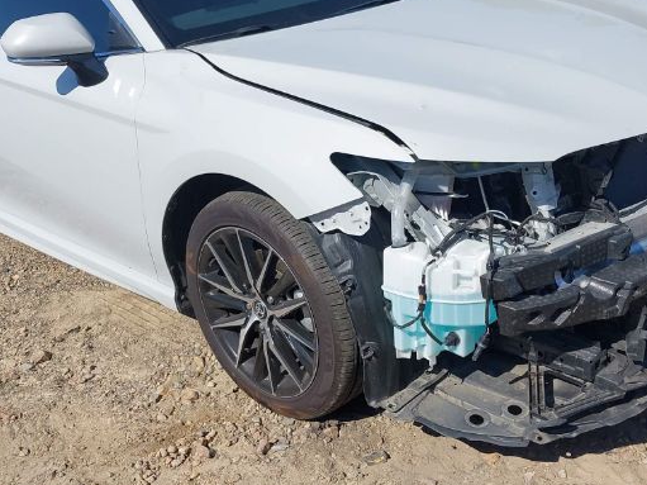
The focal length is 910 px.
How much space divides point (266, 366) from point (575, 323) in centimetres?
112

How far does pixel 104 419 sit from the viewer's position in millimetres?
3441

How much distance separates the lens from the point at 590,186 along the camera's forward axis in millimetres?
2732

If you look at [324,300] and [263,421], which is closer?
[324,300]

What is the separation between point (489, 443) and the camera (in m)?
2.88

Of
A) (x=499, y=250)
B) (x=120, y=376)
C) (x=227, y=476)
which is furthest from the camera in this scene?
(x=120, y=376)

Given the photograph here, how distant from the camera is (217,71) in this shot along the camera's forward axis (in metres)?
3.01

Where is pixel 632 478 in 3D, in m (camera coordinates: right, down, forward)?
(0.94, 0.72, 2.85)

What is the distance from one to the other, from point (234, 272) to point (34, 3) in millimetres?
1477

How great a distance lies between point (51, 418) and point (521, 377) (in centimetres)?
178

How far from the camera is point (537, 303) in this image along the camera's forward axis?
2.52 m

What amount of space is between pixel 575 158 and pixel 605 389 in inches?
26.6

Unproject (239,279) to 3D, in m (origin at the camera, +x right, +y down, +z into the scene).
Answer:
(-0.29, 0.13, 3.15)

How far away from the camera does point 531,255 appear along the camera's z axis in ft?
8.28

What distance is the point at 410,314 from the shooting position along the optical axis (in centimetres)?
264

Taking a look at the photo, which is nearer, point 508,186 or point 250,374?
point 508,186

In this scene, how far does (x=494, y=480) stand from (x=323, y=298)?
80 cm

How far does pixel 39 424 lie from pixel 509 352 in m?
1.79

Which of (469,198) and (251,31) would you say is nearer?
(469,198)

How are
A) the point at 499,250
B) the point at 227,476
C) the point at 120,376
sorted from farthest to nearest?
the point at 120,376 > the point at 227,476 > the point at 499,250

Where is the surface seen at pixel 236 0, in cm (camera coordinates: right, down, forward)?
(-33, -93, 344)

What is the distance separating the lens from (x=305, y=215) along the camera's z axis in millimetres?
2732

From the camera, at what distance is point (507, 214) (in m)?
2.70
